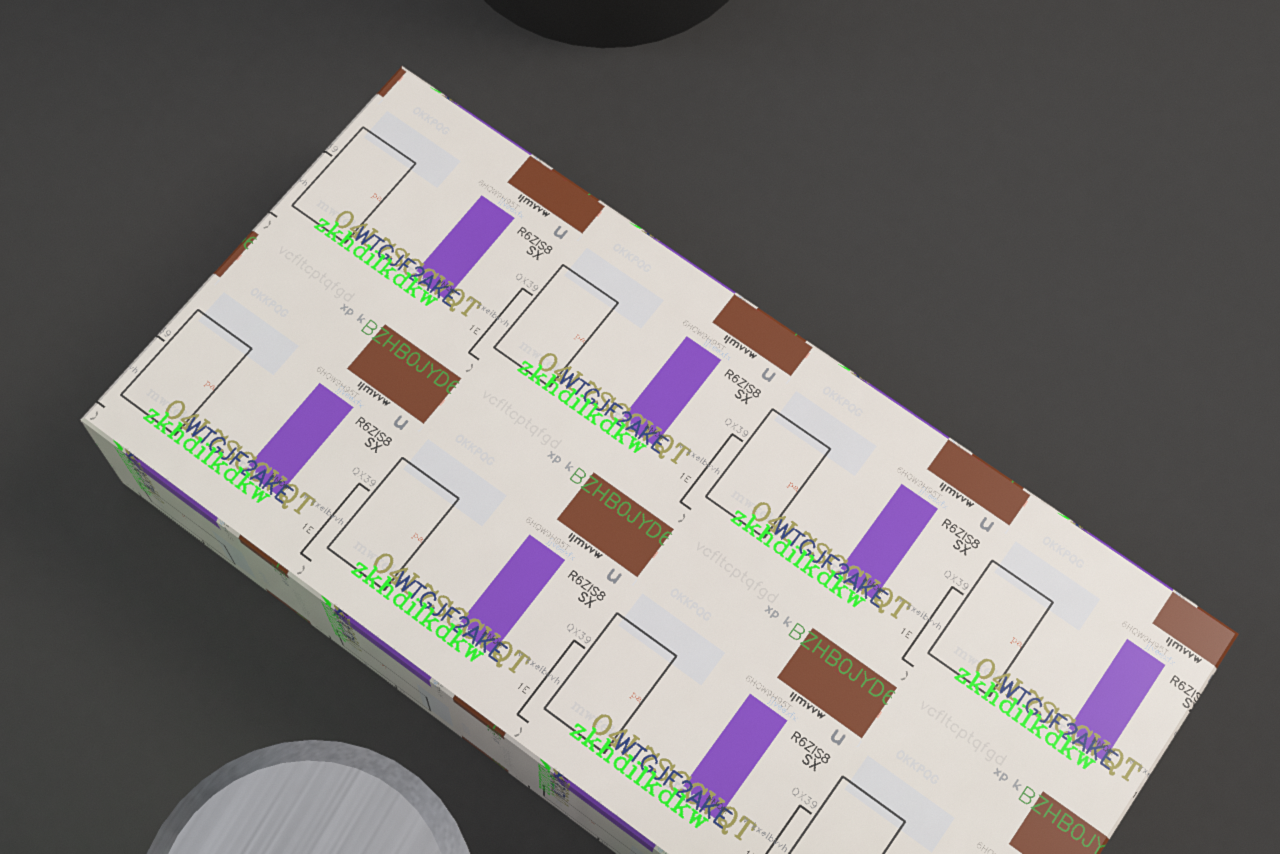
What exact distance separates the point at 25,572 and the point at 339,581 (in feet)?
0.299

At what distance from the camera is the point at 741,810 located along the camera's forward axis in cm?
38.6

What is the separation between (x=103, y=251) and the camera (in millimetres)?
471

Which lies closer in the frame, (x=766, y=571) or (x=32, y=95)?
(x=766, y=571)

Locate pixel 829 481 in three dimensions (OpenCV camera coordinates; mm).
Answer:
(41, 12, 412)

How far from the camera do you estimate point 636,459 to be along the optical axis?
411 millimetres

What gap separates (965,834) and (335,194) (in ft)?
0.647

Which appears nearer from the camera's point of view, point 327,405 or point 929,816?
point 929,816

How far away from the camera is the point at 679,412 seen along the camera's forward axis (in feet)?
1.363

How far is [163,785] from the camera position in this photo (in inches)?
16.80

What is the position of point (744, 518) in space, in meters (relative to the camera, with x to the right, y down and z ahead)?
(0.023, 0.020, 0.408)

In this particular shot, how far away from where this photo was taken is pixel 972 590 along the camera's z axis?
1.327 ft

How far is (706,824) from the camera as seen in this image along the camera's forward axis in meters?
0.385

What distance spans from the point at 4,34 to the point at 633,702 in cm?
24.9

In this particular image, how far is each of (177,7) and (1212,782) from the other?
0.324 m

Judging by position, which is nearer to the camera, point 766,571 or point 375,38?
point 766,571

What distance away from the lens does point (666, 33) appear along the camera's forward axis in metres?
0.497
